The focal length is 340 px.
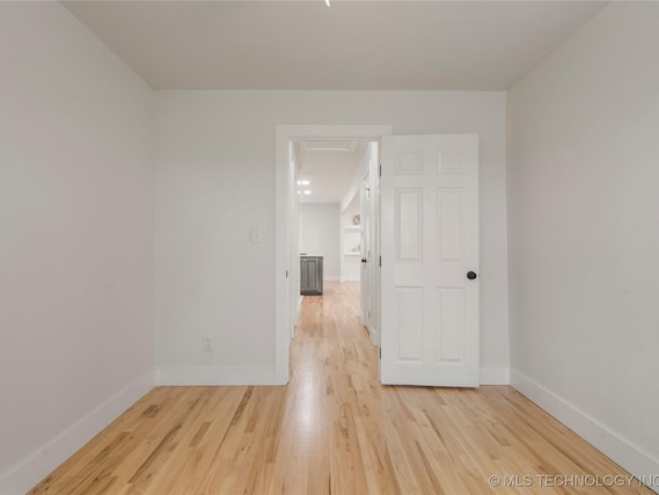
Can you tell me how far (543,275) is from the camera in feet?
8.18

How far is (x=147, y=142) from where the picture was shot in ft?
9.24

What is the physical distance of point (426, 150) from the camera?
9.35 feet

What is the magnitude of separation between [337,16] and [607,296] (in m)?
2.26

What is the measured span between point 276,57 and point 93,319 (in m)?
2.16

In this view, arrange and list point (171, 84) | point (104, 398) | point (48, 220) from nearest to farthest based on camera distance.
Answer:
1. point (48, 220)
2. point (104, 398)
3. point (171, 84)

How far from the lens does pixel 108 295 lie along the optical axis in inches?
90.5

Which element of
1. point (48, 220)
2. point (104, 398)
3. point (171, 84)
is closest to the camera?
point (48, 220)

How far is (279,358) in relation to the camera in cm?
291

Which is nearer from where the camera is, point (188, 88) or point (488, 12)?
point (488, 12)

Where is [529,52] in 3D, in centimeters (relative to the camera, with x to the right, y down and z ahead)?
(141, -137, 237)

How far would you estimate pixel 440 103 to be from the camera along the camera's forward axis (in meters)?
2.96

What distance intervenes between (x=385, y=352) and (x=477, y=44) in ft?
7.92

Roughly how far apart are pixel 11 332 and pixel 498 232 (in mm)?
3318

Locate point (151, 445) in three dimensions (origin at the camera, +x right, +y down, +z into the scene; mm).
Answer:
(-1056, 1173, 2000)

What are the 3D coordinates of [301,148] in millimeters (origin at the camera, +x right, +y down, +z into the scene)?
(-382, -1363, 4661)

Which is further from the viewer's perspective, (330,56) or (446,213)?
(446,213)

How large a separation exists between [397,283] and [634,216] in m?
1.59

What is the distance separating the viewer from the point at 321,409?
2.44m

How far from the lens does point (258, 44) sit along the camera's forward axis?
7.44 feet

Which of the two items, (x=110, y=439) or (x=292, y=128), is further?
(x=292, y=128)

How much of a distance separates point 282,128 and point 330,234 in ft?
27.5

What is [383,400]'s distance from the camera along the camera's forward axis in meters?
2.61
